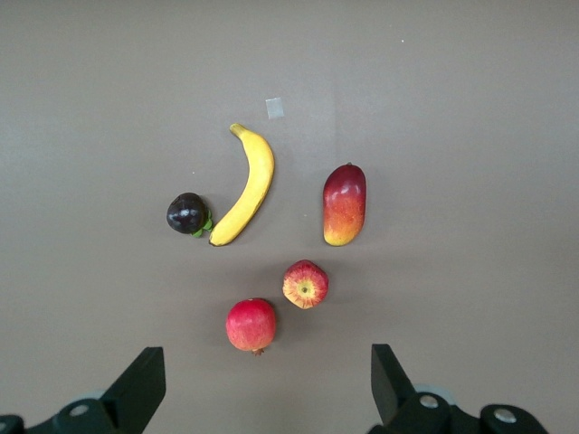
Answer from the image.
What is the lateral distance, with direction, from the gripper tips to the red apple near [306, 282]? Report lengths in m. right 0.030 metres
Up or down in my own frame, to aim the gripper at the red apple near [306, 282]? down
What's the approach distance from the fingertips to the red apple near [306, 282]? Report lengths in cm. approx. 34.5 centimetres
